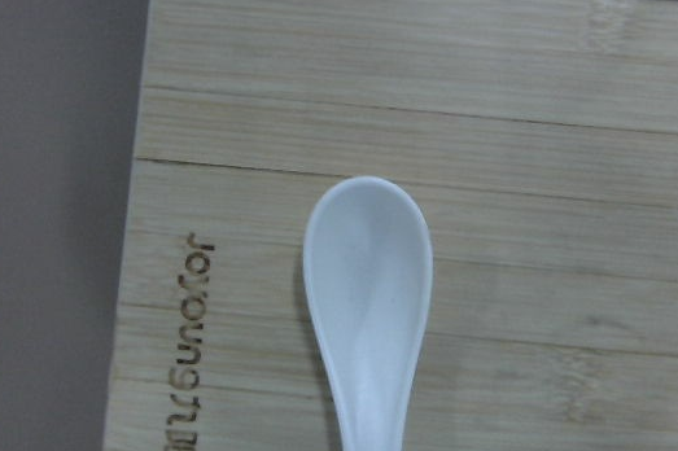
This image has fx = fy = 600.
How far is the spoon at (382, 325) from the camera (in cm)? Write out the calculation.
True size ≈ 3.2 cm
Opposite edges: (314, 325), (424, 325)
Apparent size = 424 - 314 = 110 px
Distance = focal length × true size / apparent size = 600 × 3.2 / 110 = 17.5 cm
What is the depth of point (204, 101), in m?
0.186
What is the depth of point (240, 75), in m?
0.186
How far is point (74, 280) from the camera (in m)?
0.198
